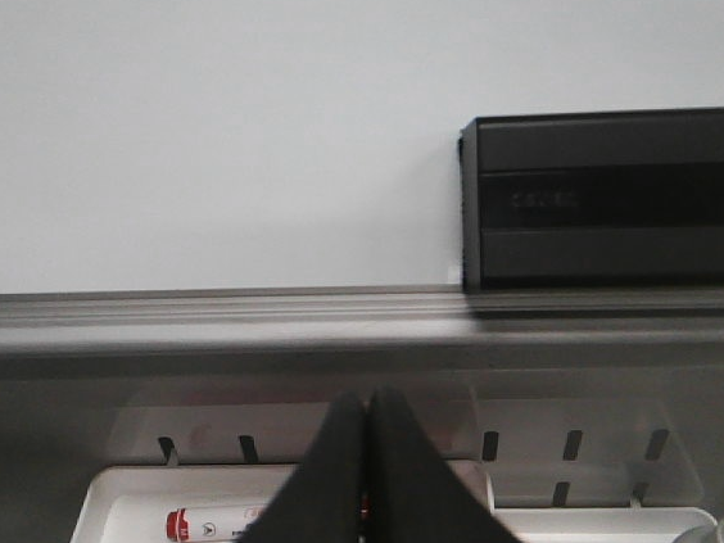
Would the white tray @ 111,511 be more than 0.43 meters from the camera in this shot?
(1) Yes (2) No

2

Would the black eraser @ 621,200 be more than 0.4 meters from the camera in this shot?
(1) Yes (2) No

2

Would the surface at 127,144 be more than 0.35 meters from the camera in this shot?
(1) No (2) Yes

1

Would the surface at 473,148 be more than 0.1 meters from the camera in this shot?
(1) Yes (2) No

1

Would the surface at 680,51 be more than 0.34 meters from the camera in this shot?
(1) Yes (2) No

2

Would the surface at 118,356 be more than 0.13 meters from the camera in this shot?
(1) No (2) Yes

2

